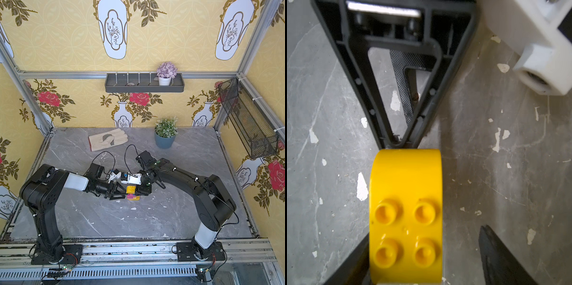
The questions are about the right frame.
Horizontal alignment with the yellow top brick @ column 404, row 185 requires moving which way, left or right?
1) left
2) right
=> 1)
